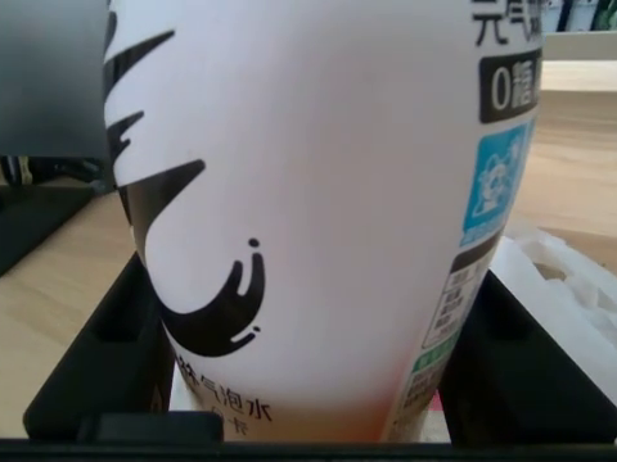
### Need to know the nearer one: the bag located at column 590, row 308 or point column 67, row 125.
The bag located at column 590, row 308

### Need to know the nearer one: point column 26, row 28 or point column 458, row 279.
Point column 458, row 279

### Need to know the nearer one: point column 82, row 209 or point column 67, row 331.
Point column 67, row 331

